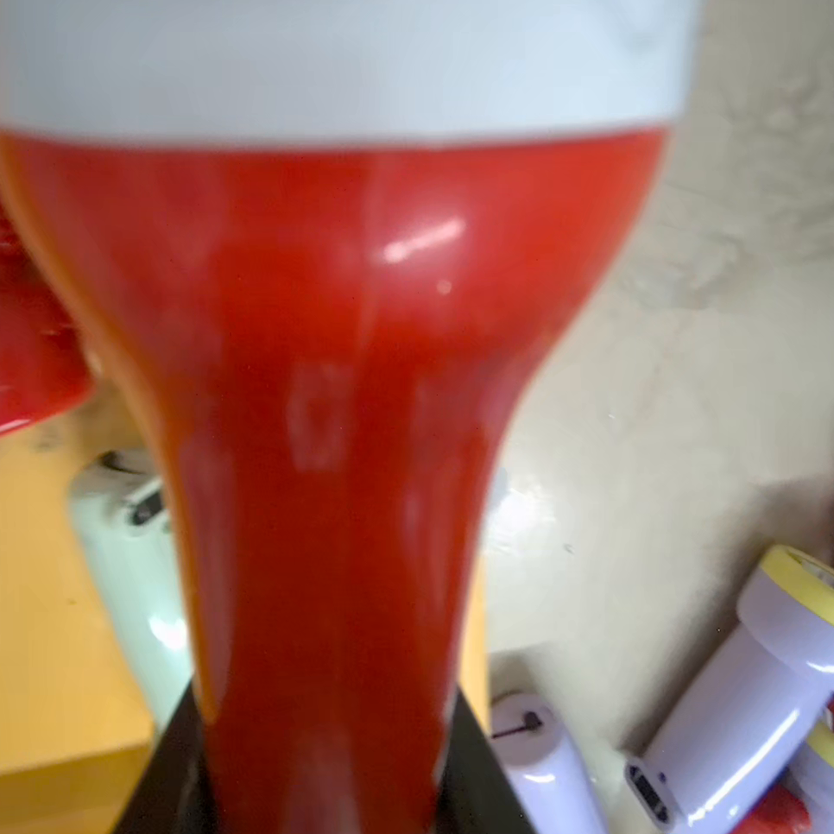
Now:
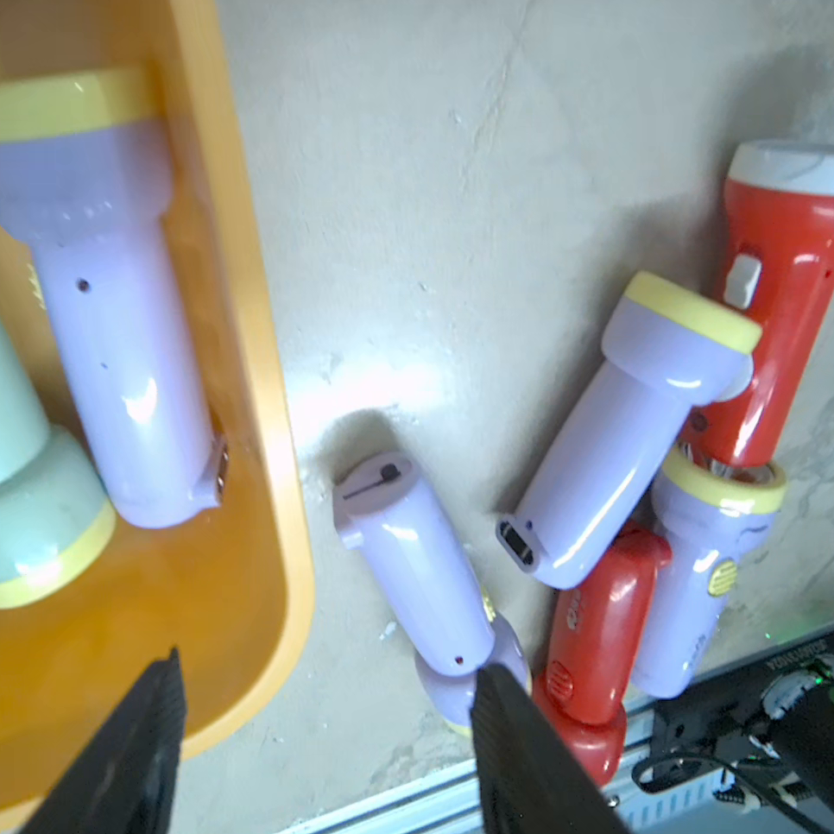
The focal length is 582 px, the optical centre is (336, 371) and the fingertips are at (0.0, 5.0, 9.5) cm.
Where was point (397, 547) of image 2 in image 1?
[539, 797]
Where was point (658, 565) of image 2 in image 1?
[797, 829]
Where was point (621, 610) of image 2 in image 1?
out of view
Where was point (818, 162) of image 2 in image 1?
out of view
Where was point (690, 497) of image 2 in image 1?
[831, 770]
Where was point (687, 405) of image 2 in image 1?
[828, 691]
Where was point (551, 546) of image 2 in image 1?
[685, 805]
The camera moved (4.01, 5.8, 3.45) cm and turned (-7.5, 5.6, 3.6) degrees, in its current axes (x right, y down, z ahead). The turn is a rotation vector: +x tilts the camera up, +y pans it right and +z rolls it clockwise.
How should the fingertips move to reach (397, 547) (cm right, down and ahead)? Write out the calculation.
Match in image 1: (539, 797)
Lens distortion: small, but non-square pixels can throw off triangulation
Depth by eye ≈ 20.9 cm
Right of the camera ≈ 2.2 cm
Down from the camera ≈ 5.9 cm
Offset = (right, down, depth) - fingertips = (2.2, 5.9, 20.9) - (0.0, 5.0, 9.5) = (2.2, 0.9, 11.4) cm
Between the fingers? no
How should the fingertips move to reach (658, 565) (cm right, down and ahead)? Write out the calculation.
Match in image 1: (797, 829)
Lens distortion: small, but non-square pixels can throw off triangulation
Depth by eye ≈ 25.9 cm
Right of the camera ≈ 14.4 cm
Down from the camera ≈ 8.1 cm
Offset = (right, down, depth) - fingertips = (14.4, 8.1, 25.9) - (0.0, 5.0, 9.5) = (14.4, 3.1, 16.4) cm
Between the fingers? no
